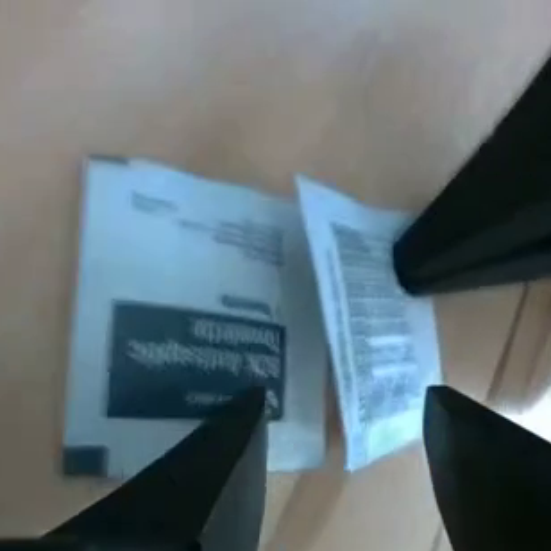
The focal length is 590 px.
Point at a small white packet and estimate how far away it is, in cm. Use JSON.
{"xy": [376, 321], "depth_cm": 12.9}
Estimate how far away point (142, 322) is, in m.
0.105
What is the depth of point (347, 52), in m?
0.147
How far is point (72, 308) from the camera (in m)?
0.099
